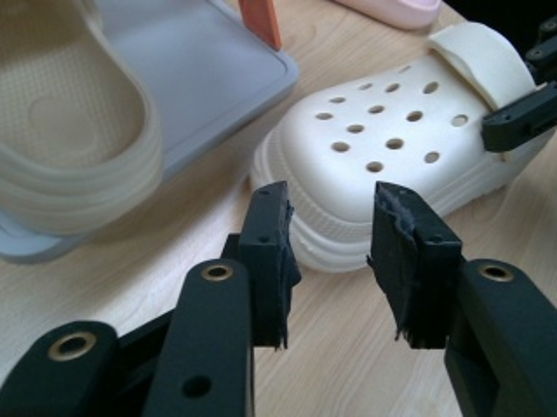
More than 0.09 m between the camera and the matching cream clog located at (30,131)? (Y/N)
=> Y.
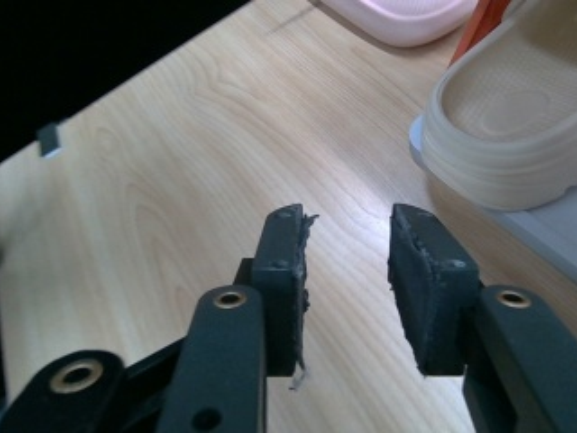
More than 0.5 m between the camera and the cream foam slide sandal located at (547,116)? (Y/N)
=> N.
